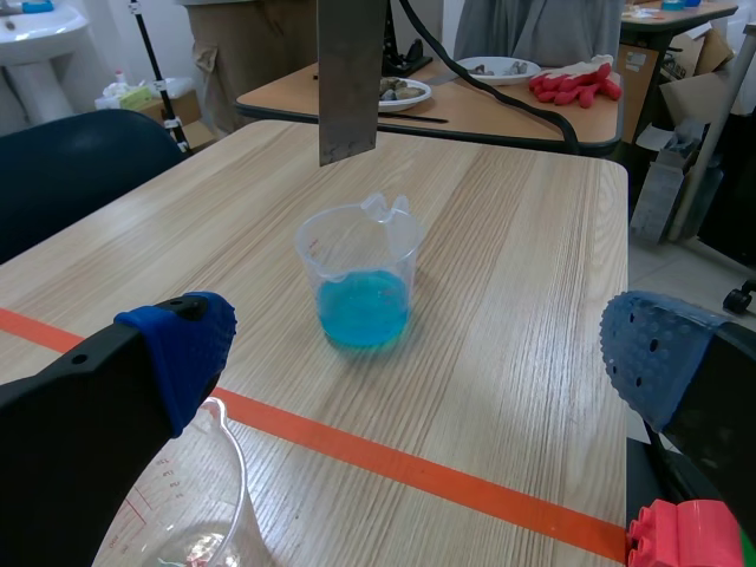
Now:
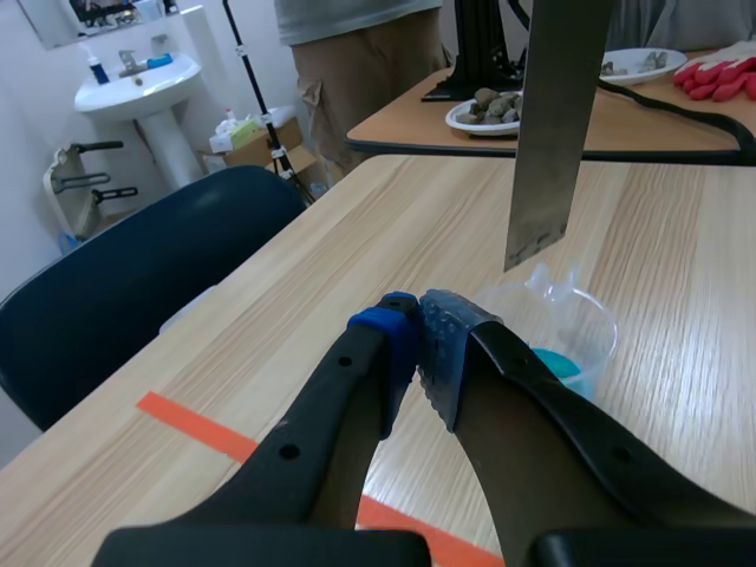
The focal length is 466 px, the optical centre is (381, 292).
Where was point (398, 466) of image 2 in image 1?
[240, 361]
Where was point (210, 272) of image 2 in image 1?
[77, 210]
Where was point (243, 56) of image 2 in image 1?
[137, 14]
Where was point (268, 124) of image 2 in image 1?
[162, 92]
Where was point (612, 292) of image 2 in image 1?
[448, 234]
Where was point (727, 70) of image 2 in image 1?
[566, 80]
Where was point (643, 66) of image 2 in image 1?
[507, 72]
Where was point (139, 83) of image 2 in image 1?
[11, 27]
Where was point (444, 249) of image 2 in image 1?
[312, 199]
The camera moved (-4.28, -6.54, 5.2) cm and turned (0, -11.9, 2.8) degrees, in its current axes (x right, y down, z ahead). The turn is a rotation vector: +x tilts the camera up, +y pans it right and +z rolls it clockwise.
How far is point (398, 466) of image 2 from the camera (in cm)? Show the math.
Match in image 1: (240, 361)
Lens distortion: small
Corrected for the turn = (240, 361) rotated by (0, 11.9, -2.8) degrees = (344, 363)
Disparity in y = 363 − 466 = -103 px
Pixels from centre = 363 − 292 = 71 px
Depth = (focal length × move down − pixels from centre × move ahead) / disparity = (466 × (-6.54) − 71 × 5.2) / (-103) = (-3047.64 − 369.2) / (-103) = -3416.84 / (-103) = 33.2 cm
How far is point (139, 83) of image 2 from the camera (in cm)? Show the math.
Match in image 1: (11, 27)
Lens distortion: small
Corrected for the turn = (11, 27) rotated by (0, 11.9, -2.8) degrees = (138, 74)
Disparity in y = 74 − 83 = -9 px, too small to triangulate
Depth by eye ≈ 215.1 cm
